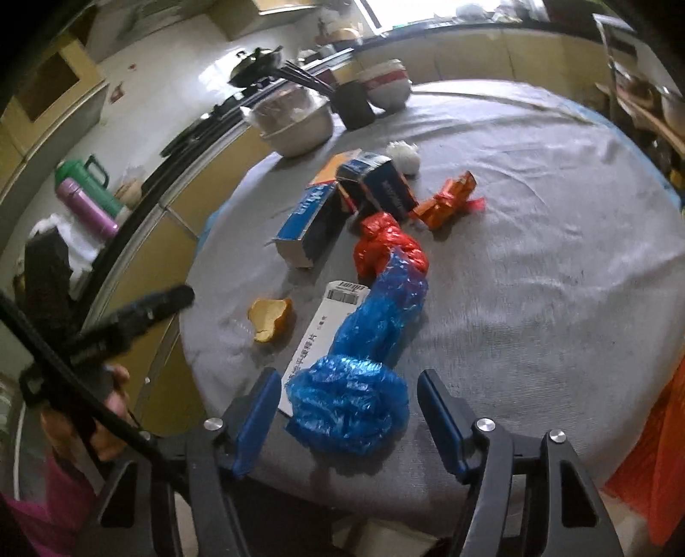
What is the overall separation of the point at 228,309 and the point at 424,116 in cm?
45.6

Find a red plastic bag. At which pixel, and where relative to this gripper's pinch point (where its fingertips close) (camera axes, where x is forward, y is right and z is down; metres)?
[385,246], offset (0.062, 0.028, -0.077)

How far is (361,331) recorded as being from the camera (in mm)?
157

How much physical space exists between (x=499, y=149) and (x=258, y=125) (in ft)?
1.567

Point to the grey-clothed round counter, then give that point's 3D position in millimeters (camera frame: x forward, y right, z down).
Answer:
(534, 266), at (171, 151, -29)

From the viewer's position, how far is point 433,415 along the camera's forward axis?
9.1 cm

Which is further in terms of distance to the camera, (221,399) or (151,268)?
(151,268)

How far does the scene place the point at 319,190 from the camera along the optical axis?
0.844 feet

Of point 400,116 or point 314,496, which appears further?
point 400,116

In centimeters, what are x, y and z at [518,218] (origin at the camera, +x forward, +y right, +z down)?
(19.8, 16.0, -7.7)

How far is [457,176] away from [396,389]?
251mm

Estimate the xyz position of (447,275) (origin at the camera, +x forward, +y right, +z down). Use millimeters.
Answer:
(202, 82, -22)

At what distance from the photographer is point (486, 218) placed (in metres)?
0.213

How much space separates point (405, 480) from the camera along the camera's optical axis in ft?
0.446

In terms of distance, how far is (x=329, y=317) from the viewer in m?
0.226

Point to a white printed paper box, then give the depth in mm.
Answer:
[323,325], 224 mm

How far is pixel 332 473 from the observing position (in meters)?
0.155

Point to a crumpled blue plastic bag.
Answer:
(367, 360)

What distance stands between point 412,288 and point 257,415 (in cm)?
12.3

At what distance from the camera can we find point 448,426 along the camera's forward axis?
0.077 meters

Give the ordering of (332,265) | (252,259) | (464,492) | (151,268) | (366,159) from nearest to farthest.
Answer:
(464,492) < (366,159) < (332,265) < (252,259) < (151,268)
